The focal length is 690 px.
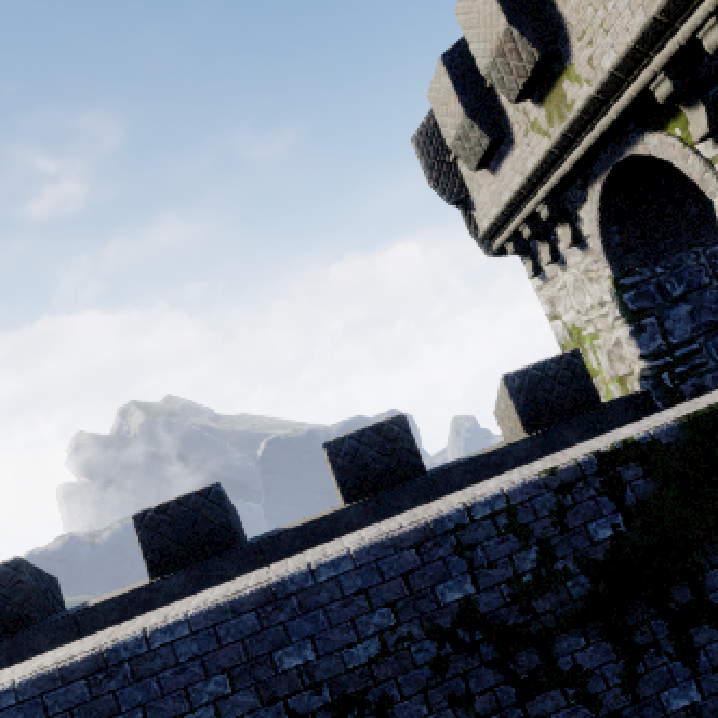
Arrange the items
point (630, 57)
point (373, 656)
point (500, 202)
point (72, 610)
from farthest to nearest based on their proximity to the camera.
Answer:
1. point (500, 202)
2. point (72, 610)
3. point (630, 57)
4. point (373, 656)

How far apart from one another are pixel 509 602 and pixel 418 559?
34.5 inches

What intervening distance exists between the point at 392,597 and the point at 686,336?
7008mm

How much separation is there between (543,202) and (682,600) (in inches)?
274

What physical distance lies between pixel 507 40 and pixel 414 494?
661cm

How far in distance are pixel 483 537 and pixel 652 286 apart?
6283 millimetres

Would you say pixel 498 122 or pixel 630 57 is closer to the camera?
pixel 630 57

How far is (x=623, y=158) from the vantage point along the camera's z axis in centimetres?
944

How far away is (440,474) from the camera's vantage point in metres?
10.5

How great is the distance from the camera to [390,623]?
6260 mm

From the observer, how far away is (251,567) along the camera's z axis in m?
10.1

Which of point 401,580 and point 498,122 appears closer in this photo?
point 401,580

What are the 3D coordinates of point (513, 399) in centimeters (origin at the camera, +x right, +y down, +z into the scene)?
(239, 58, 1099)

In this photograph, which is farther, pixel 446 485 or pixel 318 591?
pixel 446 485

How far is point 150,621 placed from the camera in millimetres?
6361

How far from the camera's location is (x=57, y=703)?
19.6ft

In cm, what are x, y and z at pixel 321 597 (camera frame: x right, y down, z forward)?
(-34, 206, 624)

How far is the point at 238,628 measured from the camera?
20.2 ft

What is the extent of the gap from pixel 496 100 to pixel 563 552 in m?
7.92

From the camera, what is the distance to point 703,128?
759 centimetres

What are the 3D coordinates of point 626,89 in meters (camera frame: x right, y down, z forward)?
(3.26, -3.32, 8.34)

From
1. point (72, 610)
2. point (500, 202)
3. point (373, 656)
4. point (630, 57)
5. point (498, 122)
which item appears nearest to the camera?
point (373, 656)

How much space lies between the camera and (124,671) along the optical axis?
6.04 metres
